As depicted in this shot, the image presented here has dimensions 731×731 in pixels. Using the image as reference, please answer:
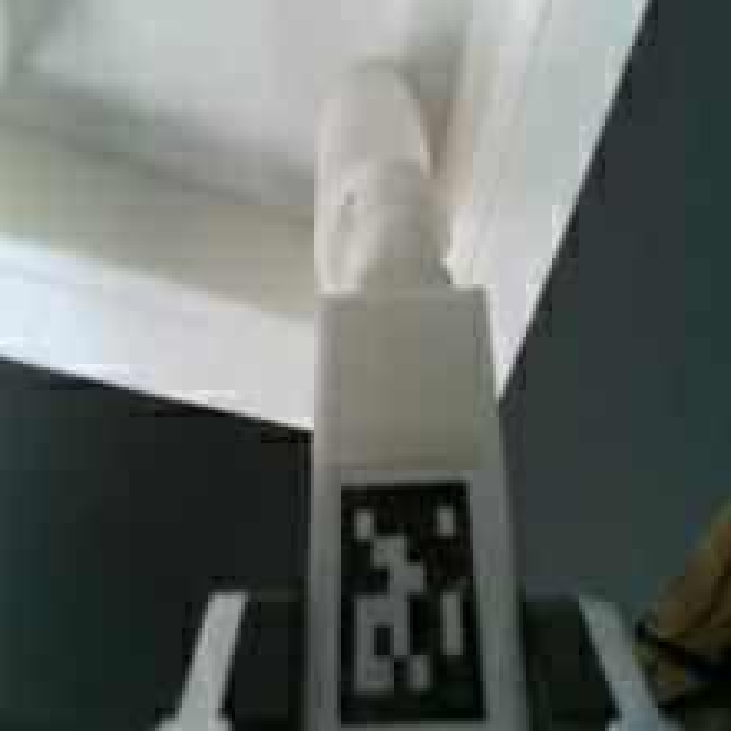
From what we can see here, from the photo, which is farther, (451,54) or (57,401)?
(57,401)

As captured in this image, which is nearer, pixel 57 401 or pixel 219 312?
pixel 219 312

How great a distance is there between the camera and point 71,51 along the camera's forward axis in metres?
0.14

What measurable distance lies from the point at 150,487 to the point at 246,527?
4.2 cm

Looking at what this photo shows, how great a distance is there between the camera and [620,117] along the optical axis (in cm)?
15.6

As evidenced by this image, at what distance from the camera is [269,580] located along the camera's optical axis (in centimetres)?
26.1

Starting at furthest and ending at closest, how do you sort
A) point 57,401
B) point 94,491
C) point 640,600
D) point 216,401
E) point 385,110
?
1. point 640,600
2. point 94,491
3. point 57,401
4. point 216,401
5. point 385,110

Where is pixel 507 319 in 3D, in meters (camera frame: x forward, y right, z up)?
(0.150, 0.041, 0.008)

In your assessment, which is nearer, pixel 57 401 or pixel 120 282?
pixel 120 282

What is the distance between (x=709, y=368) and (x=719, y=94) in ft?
0.25

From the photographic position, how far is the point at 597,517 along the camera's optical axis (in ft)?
0.81

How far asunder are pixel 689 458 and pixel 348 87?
18.3 cm

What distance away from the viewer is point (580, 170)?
130 mm

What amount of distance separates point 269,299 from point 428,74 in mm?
57

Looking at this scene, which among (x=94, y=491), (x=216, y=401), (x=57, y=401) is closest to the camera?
(x=216, y=401)

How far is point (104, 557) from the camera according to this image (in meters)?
0.25

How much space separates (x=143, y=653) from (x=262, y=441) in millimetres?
128

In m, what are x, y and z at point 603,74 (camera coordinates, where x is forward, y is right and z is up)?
(0.119, 0.054, 0.037)

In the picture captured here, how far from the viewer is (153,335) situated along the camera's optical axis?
150mm

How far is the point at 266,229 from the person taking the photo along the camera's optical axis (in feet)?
0.52

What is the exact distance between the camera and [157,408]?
0.675 feet

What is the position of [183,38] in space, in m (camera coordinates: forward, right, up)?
(0.140, -0.048, 0.049)

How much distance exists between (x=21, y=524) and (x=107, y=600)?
0.152ft
